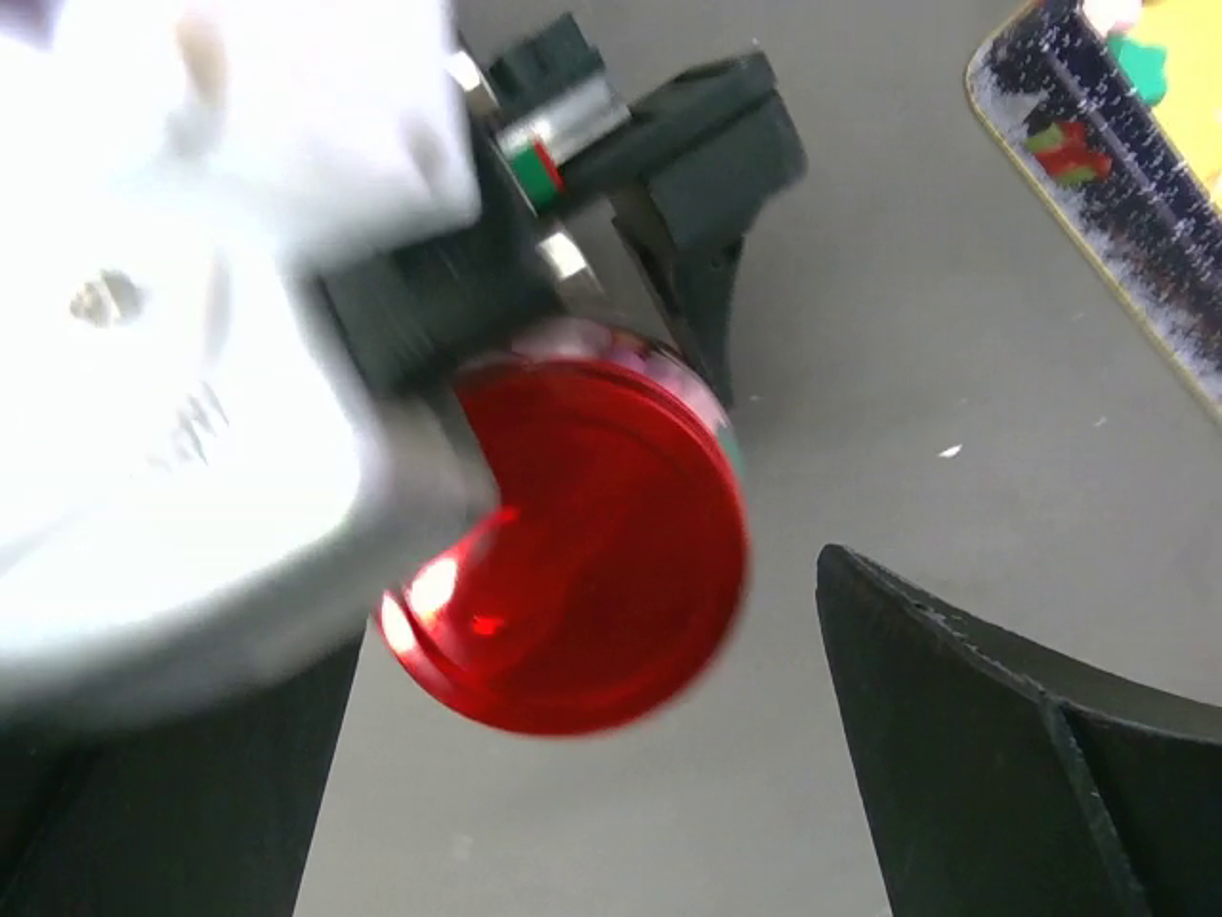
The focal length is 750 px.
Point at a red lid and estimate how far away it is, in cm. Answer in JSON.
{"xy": [575, 612], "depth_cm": 12.7}
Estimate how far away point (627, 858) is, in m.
0.28
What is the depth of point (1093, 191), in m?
0.21
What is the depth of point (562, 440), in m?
0.12
